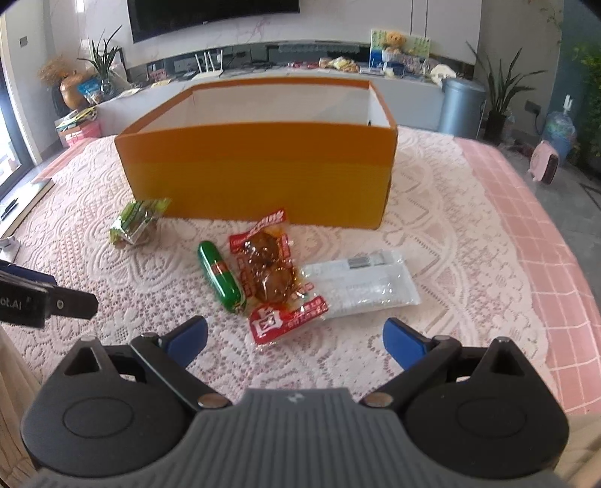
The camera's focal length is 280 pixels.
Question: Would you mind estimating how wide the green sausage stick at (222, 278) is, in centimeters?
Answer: 2.0 cm

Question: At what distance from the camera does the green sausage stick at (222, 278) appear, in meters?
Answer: 0.227 m

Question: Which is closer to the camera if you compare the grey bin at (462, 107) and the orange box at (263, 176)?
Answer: The orange box

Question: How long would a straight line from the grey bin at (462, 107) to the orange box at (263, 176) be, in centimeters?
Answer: 147.0 cm

